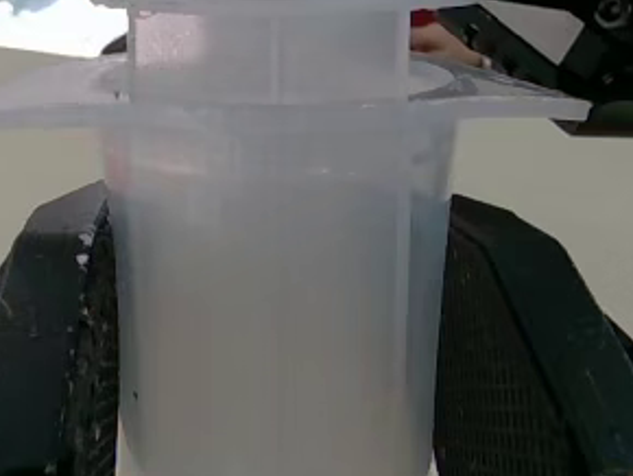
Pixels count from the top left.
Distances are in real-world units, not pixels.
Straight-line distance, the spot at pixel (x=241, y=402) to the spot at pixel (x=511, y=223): 32 mm.
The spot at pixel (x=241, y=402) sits 86 mm from the camera.
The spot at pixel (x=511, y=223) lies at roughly 88 mm from the camera.
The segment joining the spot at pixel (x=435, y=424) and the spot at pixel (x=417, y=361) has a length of 9 mm.
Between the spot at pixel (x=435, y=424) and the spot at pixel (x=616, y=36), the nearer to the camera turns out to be the spot at pixel (x=435, y=424).
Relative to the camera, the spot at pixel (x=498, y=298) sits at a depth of 78 mm.
